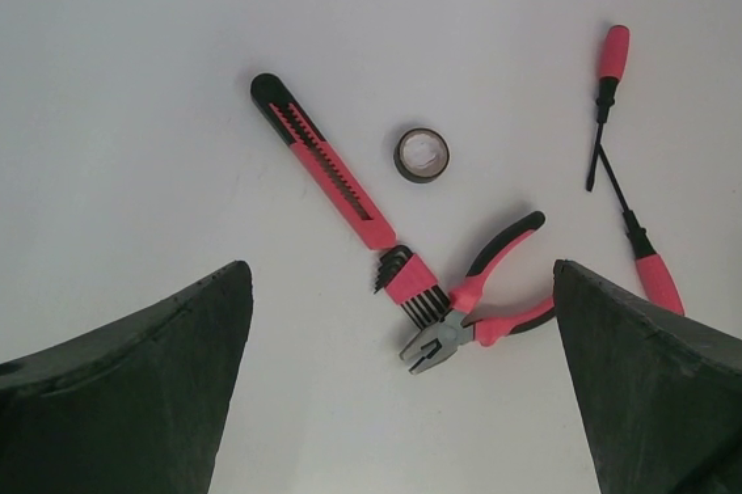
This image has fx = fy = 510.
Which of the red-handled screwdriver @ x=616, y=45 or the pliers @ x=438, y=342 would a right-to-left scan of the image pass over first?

the red-handled screwdriver

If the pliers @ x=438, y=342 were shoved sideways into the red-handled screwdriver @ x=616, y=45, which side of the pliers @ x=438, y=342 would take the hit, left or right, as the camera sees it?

right

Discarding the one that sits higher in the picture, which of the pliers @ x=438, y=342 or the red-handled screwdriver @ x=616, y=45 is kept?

the pliers

